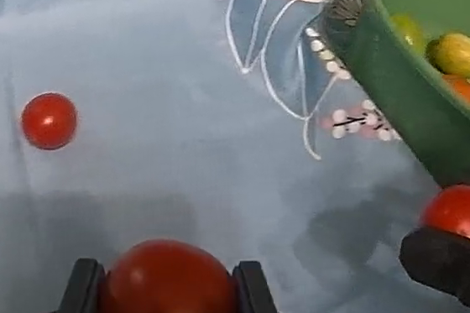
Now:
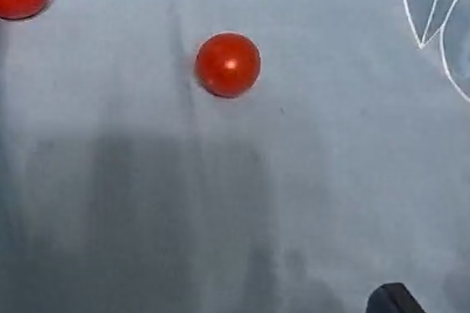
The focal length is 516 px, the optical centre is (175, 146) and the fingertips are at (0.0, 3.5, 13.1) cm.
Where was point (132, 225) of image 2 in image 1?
out of view
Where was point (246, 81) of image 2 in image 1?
[67, 133]
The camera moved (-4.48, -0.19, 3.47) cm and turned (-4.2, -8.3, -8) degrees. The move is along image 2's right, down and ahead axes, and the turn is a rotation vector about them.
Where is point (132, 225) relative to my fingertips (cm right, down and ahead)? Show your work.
Match in image 1: out of view, so can't triangulate
Depth ≈ 18.6 cm
Right of the camera = (x - centre x) × depth / focal length = (132 - 175) × 18.6 / 516 = -1.6 cm
Down from the camera = (y - centre y) × depth / focal length = (225 - 146) × 18.6 / 516 = 2.8 cm
Offset = (right, down, depth) - fingertips = (-1.6, 2.8, 18.6) - (0.0, 3.5, 13.1) = (-1.6, -0.7, 5.5) cm
Between the fingers? no
